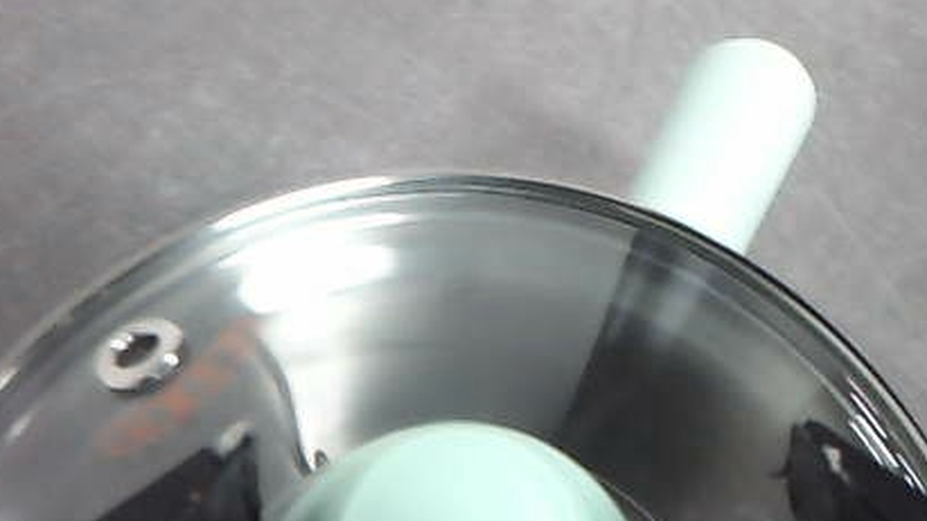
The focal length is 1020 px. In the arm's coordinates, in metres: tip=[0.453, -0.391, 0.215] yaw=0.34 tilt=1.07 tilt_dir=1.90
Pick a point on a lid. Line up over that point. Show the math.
Lid: pixel (330, 319)
Where the gripper would land: (532, 459)
Offset right in the image ~ -0.031 m
Offset up in the image ~ 0.038 m
Image right, in the arm's axes = (cos(yaw), sin(yaw)) = (cos(0.34), sin(0.34)) = (0.943, 0.333)
Image up, in the arm's axes = (-sin(yaw), cos(yaw)) = (-0.333, 0.943)
Move = offset right * image right + offset up * image up = -0.031 * (0.943, 0.333) + 0.038 * (-0.333, 0.943) = (-0.042, 0.026) m
New position = tip + move = (0.453, -0.391) + (-0.042, 0.026) = (0.411, -0.365) m
Distance to move = sqrt((-0.042)**2 + 0.026**2) = 0.049 m
Lined up before moving (within 0.02 m)? 0.049 >= 0.02, so no
